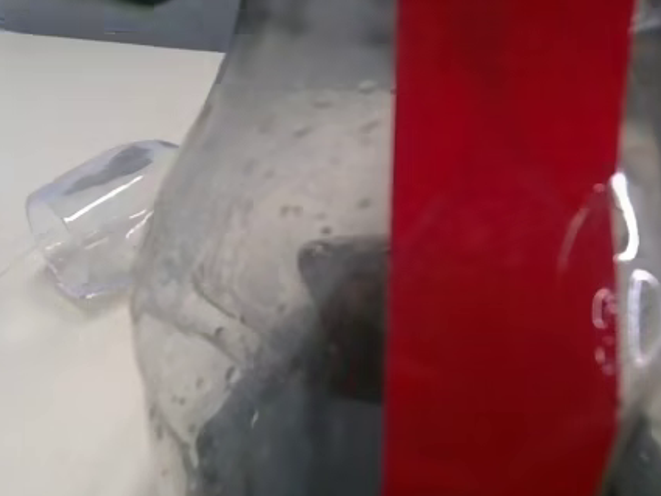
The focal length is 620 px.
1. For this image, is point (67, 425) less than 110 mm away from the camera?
no
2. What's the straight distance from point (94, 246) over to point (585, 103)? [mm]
282 mm
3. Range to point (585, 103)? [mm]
78 mm
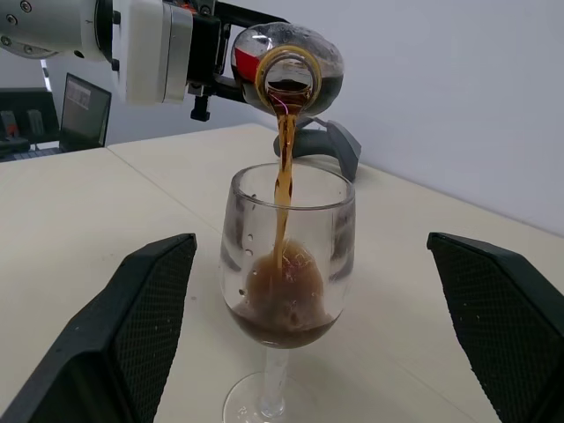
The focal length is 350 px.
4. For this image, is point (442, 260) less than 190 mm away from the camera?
yes
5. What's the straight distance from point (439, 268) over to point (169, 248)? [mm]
74 mm
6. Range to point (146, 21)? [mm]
158 mm
